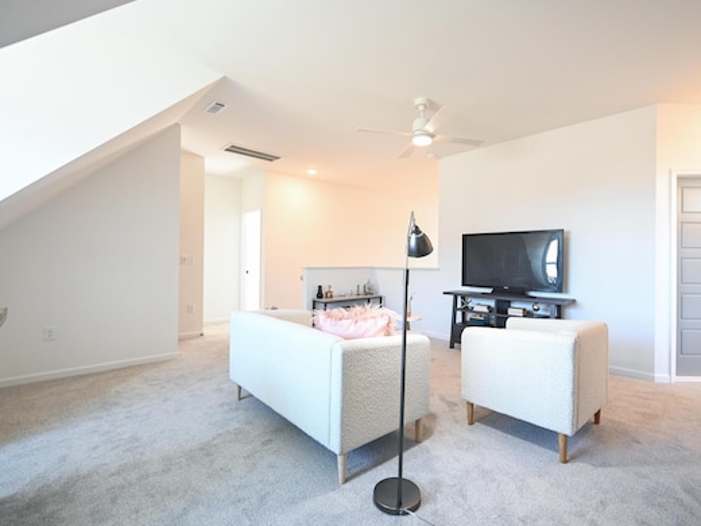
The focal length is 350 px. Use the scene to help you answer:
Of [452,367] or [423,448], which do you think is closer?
[423,448]

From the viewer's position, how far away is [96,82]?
2708mm

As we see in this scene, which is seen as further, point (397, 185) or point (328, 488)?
point (397, 185)

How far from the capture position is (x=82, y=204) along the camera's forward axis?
3575 millimetres

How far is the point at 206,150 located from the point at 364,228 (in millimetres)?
3372

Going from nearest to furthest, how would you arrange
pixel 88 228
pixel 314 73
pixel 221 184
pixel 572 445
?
pixel 572 445, pixel 314 73, pixel 88 228, pixel 221 184

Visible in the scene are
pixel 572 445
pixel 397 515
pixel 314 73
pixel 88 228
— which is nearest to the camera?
pixel 397 515

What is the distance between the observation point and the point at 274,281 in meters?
6.07

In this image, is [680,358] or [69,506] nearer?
[69,506]

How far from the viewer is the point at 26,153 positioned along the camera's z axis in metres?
2.53

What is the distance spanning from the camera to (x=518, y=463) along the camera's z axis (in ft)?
6.09

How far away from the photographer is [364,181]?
6648mm

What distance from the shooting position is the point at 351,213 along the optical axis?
23.4ft

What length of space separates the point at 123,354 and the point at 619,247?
204 inches

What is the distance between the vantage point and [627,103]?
3.13 m

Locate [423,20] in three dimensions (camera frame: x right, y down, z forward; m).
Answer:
(0.47, -1.52, 2.18)

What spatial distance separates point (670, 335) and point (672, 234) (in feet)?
3.18

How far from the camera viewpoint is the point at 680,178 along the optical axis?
3.17m

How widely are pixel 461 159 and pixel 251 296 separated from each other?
14.2 ft

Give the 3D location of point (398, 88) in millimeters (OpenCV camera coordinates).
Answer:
(434, -1527, 3046)

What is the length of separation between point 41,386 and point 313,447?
2.67 meters

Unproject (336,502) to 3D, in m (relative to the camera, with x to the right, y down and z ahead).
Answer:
(-0.06, 1.09, 1.61)

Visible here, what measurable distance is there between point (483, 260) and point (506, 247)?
13.6 inches
